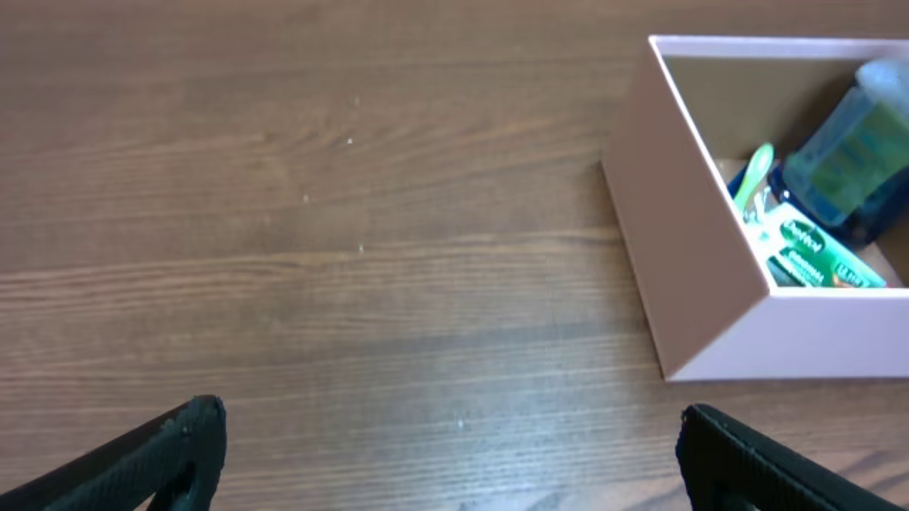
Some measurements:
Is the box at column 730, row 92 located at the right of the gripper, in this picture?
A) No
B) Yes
B) Yes
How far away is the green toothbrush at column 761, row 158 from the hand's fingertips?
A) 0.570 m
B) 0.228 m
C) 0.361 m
C) 0.361 m
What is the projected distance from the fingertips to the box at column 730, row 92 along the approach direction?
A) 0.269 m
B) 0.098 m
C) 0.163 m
A) 0.269 m
